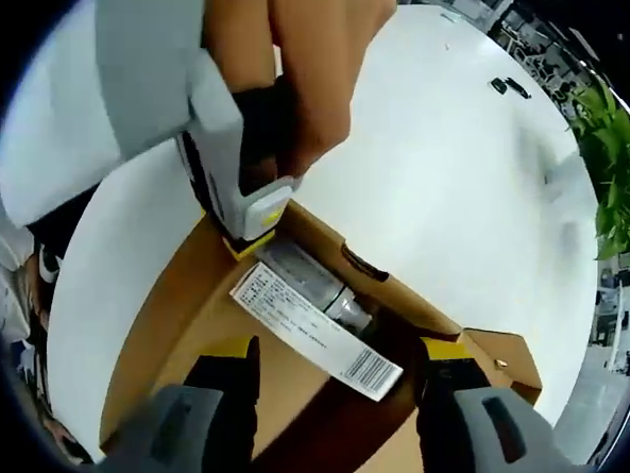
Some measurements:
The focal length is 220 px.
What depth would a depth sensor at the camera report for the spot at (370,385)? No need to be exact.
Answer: About 11 cm
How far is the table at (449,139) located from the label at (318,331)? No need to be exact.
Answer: About 30 cm
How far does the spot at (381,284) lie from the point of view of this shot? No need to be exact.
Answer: About 11 cm
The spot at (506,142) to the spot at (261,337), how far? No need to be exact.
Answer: About 50 cm
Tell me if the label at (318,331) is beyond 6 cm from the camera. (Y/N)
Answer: Y
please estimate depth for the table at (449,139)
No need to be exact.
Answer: About 25 cm
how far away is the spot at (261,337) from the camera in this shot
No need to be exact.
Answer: About 17 cm
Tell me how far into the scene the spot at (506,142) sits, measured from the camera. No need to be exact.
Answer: About 28 cm
